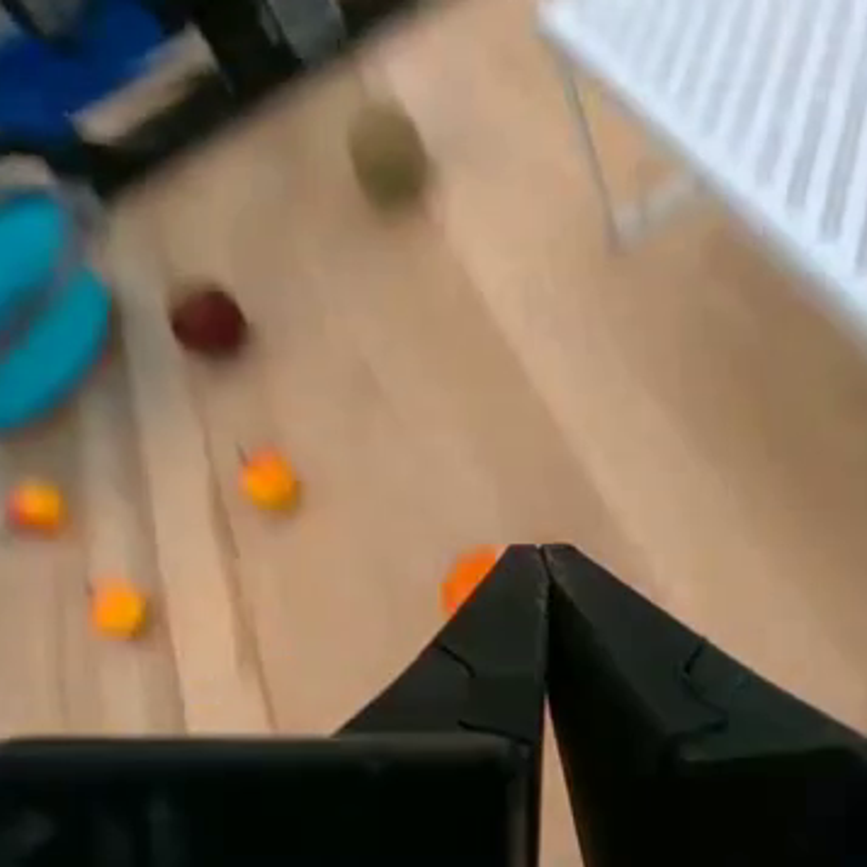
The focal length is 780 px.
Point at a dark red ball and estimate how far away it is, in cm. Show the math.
Pixel: (205, 316)
Edge pixels: (191, 295), (228, 356)
Size in pixels = sqrt((228 - 191)**2 + (356 - 295)**2) = 71 px
Real size ~ 4.3 cm
Depth = focal length * real size / size in pixels = 780 * 4.3 / 71 = 47.2 cm
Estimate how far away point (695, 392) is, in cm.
37.5
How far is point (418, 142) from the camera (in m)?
0.509
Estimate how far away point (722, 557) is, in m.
0.331
